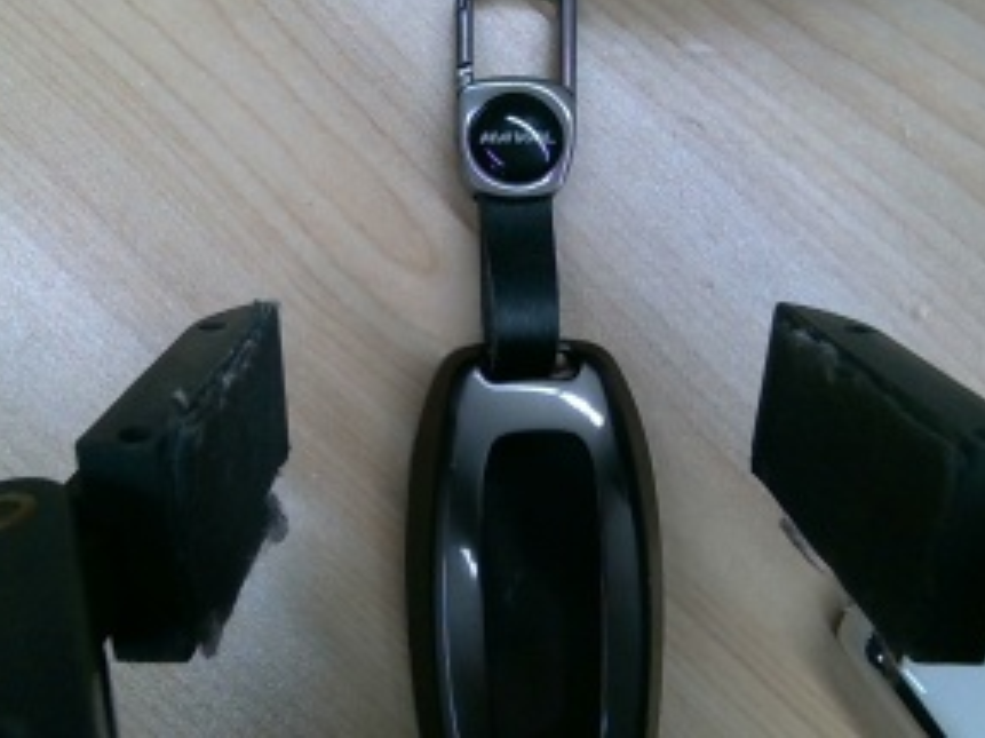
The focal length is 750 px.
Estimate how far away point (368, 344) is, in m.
0.131
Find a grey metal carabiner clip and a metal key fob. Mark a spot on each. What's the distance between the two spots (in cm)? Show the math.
Grey metal carabiner clip: at (516, 111), depth ≈ 12.5 cm
Metal key fob: at (530, 489), depth ≈ 11.5 cm
Difference across the image ≈ 6.1 cm
Depth difference = 12.5 - 11.5 = 1.0 cm
Distance = √(difference across the image² + depth difference²) = √(6.1² + 1.0²) = 6.2 cm
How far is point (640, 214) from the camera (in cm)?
13.5
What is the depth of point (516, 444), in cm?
11.5
